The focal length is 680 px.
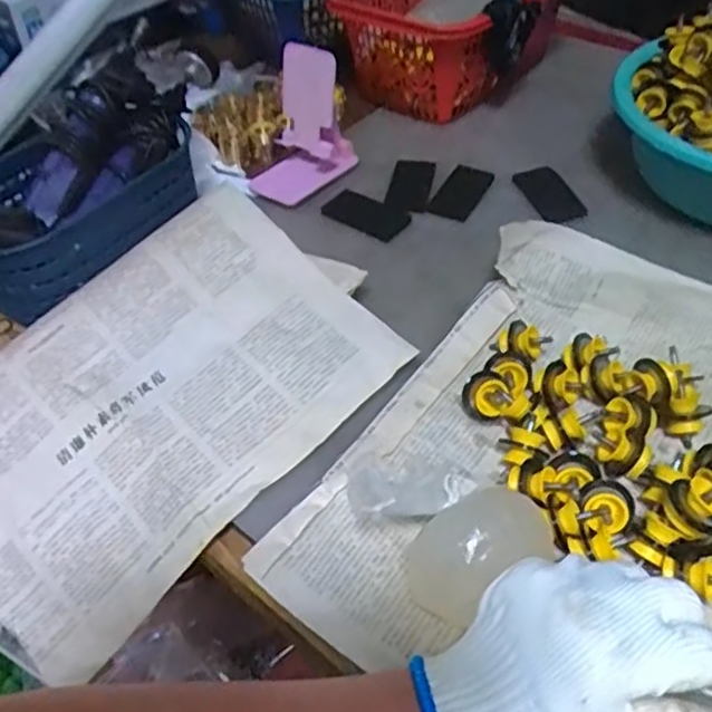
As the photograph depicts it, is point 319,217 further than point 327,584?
Yes

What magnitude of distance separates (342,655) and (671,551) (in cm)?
19.6

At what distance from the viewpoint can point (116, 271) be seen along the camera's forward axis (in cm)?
54.5

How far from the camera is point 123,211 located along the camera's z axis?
1.837ft

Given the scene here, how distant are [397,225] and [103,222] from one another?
0.258m

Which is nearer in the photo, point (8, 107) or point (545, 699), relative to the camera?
point (545, 699)

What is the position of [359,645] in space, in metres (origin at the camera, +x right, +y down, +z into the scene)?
(0.002, 0.164, 0.386)

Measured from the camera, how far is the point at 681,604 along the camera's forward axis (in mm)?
316

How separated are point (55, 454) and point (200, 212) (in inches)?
8.76

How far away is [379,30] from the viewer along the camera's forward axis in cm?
75.2

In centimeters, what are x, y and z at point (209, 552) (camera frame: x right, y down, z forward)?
(-9.4, 12.7, 44.0)

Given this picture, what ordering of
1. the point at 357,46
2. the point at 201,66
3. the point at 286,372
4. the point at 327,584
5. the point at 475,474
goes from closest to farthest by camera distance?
the point at 327,584 → the point at 475,474 → the point at 286,372 → the point at 201,66 → the point at 357,46

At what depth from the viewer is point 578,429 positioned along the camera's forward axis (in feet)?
1.492

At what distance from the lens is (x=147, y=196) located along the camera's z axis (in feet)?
1.915

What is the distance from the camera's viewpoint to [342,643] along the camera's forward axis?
38.6 centimetres

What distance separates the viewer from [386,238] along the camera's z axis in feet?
2.098

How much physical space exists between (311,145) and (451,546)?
1.498 ft

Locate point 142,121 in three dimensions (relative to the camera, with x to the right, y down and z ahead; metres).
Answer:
(-0.189, -0.208, 0.606)

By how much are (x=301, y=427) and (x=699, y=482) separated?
9.80 inches

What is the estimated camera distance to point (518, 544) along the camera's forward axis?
360 mm

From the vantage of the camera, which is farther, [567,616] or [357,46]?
[357,46]

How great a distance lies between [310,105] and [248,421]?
0.344 metres

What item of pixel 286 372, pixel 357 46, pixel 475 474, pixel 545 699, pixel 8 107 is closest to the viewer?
pixel 545 699
